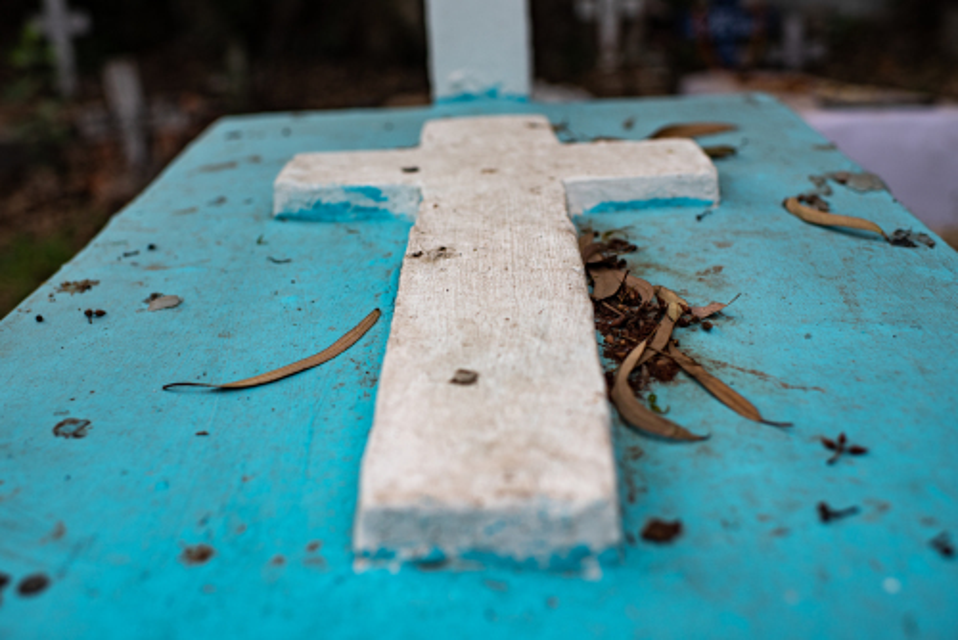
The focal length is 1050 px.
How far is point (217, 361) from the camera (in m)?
0.689
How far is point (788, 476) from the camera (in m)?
0.578
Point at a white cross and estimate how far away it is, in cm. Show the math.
Position in the image: (493, 330)
Edges: (481, 548), (501, 119)
Apparent span = sqrt((501 - 481)^2 + (548 - 119)^2) = 429 px
True span ≈ 26.2 cm
Depth = focal length * true span / apparent span = 1050 * 26.2 / 429 = 64.1 cm
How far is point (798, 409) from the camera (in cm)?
62.1
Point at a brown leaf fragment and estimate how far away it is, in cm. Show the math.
Position in the image: (296, 365)
Edges: (163, 389), (380, 315)
Apparent span = sqrt((380 - 163)^2 + (389 - 315)^2) = 229 px
True span ≈ 15.2 cm
Depth = focal length * true span / apparent span = 1050 * 15.2 / 229 = 69.7 cm
